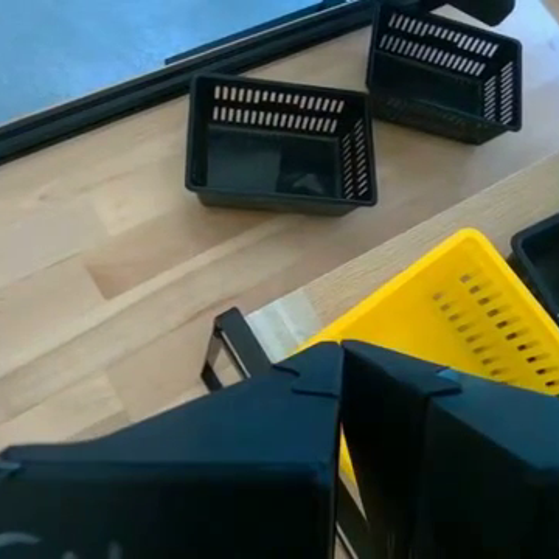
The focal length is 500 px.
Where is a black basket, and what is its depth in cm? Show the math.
Position in the image: (444, 72)
Edges: (369, 58), (520, 96)
Size in pixels = sqrt((520 - 369)^2 + (96 - 58)^2) = 156 px
Real size ≈ 15.7 cm
Distance from the camera = focal length * real size / size in pixels = 500 * 15.7 / 156 = 50.3 cm
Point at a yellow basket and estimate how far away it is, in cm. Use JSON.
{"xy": [458, 315], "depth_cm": 26.2}
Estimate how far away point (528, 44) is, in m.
0.60
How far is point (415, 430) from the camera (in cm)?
6.7
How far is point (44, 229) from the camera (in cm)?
40.6
